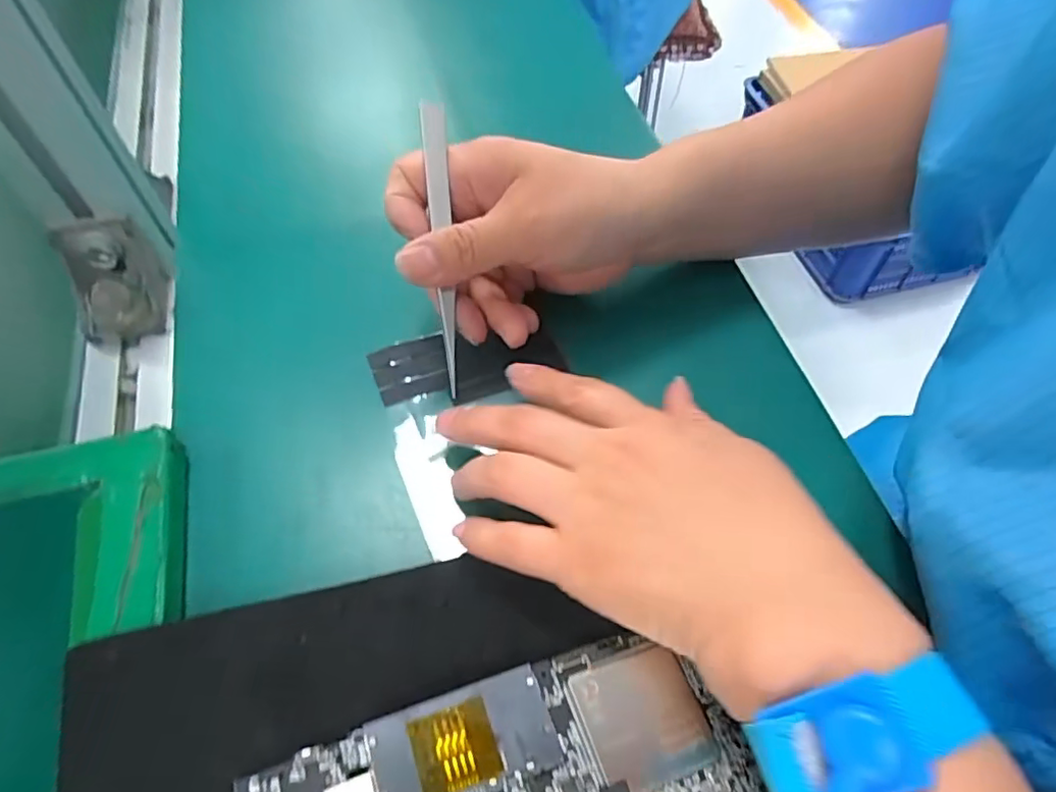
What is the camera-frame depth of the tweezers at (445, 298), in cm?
27.1
